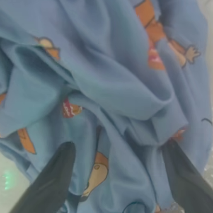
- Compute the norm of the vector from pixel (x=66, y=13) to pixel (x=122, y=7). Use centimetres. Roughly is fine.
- Best guess: 2 centimetres.
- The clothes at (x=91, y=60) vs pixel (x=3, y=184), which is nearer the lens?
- Closer: the clothes at (x=91, y=60)
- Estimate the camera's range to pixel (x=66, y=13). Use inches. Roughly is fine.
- Close to 3 inches.
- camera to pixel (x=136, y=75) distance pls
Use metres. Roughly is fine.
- 0.08 metres.
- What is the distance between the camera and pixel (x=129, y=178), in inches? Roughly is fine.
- 4 inches or so.
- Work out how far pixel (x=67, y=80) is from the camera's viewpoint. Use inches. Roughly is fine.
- Approximately 3 inches.
